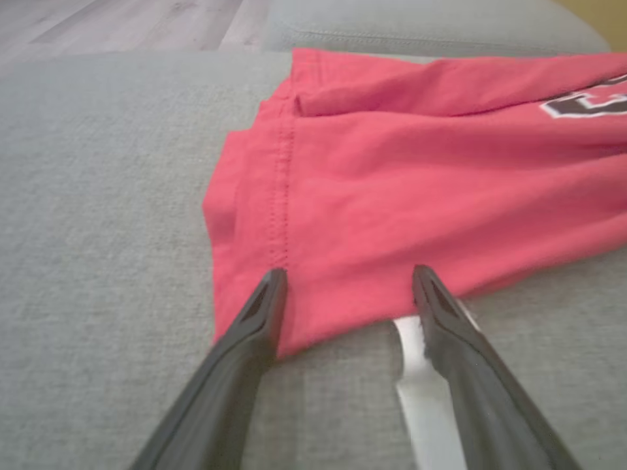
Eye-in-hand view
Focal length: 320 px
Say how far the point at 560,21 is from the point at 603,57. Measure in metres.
approx. 0.398 m

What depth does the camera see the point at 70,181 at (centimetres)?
approx. 15.4 cm

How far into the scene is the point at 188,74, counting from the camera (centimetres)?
approx. 23.5 cm

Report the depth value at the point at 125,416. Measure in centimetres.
approx. 8.8 cm

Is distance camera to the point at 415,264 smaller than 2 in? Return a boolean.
false

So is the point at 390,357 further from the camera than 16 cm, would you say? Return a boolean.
false

